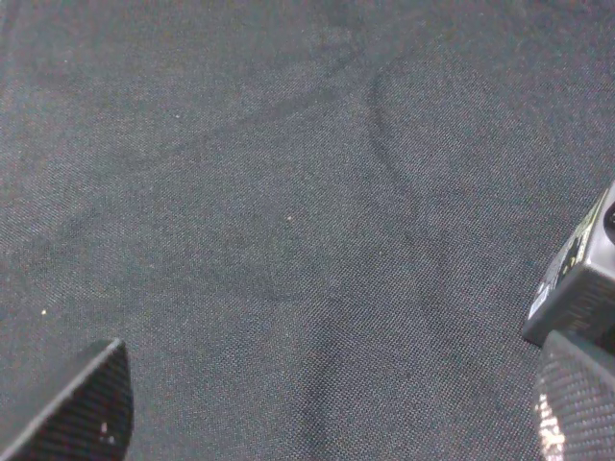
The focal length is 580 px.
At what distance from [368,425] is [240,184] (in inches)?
7.56

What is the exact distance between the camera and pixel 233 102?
1.554ft

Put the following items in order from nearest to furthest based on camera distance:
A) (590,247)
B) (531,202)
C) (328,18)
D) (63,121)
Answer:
(590,247)
(531,202)
(63,121)
(328,18)

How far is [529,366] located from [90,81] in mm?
397

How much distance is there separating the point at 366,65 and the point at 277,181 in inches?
5.35

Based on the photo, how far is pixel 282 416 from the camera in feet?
1.14

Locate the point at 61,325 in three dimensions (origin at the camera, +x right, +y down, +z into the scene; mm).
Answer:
(-158, 63, 380)

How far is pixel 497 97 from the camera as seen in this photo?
0.47 meters

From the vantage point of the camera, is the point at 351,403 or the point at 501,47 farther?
the point at 501,47

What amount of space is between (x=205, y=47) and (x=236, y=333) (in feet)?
0.86

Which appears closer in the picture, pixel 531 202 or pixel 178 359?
pixel 178 359

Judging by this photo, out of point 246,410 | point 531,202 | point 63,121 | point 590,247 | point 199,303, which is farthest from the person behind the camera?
point 63,121

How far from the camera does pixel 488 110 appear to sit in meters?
0.46

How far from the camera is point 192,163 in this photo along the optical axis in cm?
44.4

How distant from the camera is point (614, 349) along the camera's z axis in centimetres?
35.6

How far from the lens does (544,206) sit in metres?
0.42

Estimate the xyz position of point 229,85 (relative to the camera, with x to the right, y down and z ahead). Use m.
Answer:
(-0.064, -0.116, 0.483)

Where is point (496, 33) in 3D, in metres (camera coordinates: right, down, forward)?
(0.163, -0.167, 0.507)

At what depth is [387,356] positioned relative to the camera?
36.6 centimetres

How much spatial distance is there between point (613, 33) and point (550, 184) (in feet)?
0.58

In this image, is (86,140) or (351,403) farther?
(86,140)

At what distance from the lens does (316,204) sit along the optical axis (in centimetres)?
42.4

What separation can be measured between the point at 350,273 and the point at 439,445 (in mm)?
119
